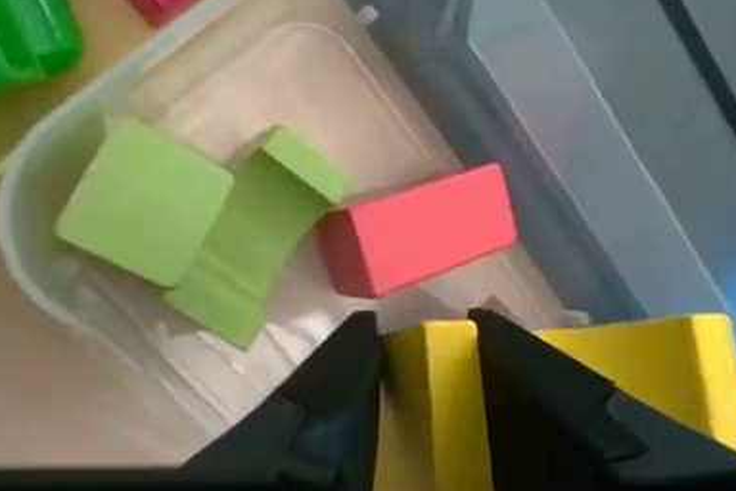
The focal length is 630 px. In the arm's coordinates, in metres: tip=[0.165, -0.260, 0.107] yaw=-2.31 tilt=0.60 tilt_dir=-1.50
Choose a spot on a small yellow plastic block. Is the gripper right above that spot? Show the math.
Small yellow plastic block: pixel (673, 371)
Where the gripper would land: (273, 321)
Error right in the picture ≈ 0.031 m
Error up in the picture ≈ -0.003 m
Picture right, in the arm's axes = (cos(yaw), sin(yaw)) = (cos(-2.31), sin(-2.31)) = (-0.674, -0.739)
Picture up, in the arm's axes = (-sin(yaw), cos(yaw)) = (0.739, -0.674)
Move = error right * picture right + error up * picture up = 0.031 * (-0.674, -0.739) + (-0.003) * (0.739, -0.674) = (-0.023, -0.021) m
Target = tip + move = (0.165, -0.260) + (-0.023, -0.021) = (0.142, -0.281) m
Length of the move = sqrt((-0.023)^2 + (-0.021)^2) = 0.031 m
Lined up (within 0.02 m)? 0.031 >= 0.02, so no
